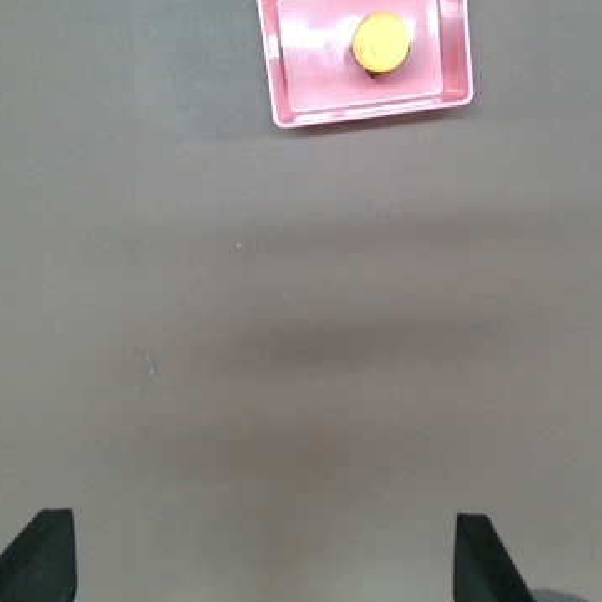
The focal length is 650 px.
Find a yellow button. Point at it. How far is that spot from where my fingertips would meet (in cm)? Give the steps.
Where the fingertips would meet: pixel (271, 530), depth ≈ 16.4 cm
Yellow button: pixel (382, 37), depth ≈ 43.6 cm
Forward = object depth − fingertip depth = 43.6 − 16.4 = 27.2 cm
Right of the fingertips ≈ 5.7 cm
Down from the fingertips ≈ -23.4 cm
Straight-line distance = √(forward² + right² + down²) = √(27.2² + 5.7² + (-23.4)²) = 36.3 cm
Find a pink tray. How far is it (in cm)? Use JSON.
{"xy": [315, 0], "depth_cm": 50.6}
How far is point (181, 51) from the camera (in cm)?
52.0
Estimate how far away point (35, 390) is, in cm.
60.0
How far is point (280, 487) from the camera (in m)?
0.621
